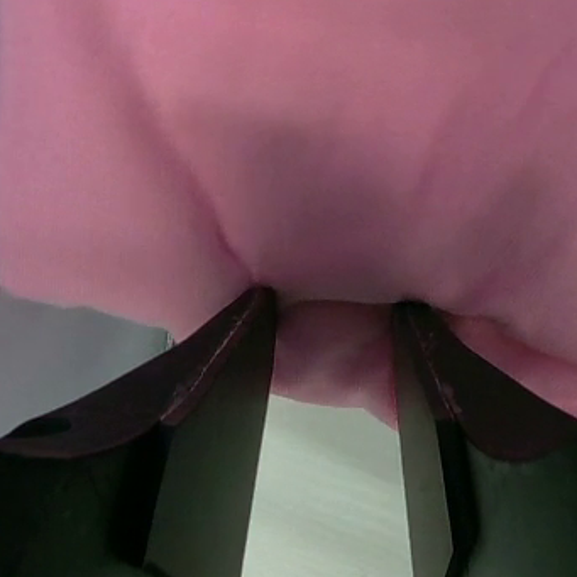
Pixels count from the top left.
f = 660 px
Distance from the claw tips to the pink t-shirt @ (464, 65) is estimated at 5.9 cm.
